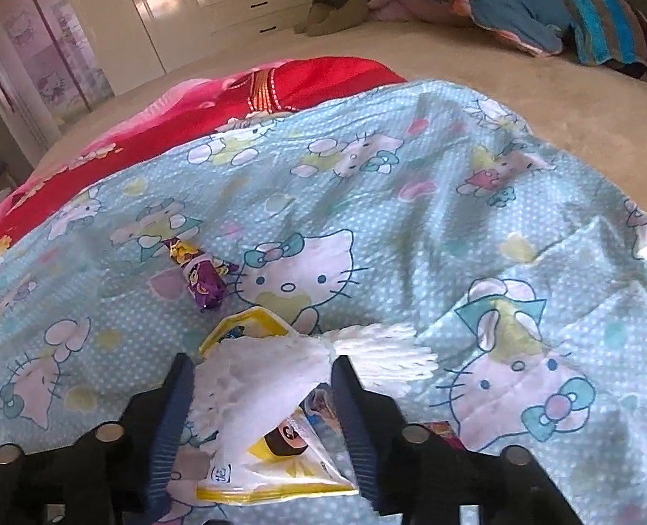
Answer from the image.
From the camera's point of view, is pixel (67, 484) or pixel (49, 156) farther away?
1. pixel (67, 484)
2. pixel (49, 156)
2.

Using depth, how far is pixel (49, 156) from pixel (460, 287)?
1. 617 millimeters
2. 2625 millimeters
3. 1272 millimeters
3.

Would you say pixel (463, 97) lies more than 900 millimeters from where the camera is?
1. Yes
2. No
2.

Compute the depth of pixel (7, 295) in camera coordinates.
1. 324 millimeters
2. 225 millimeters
1.

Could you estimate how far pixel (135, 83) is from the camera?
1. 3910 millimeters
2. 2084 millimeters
2.

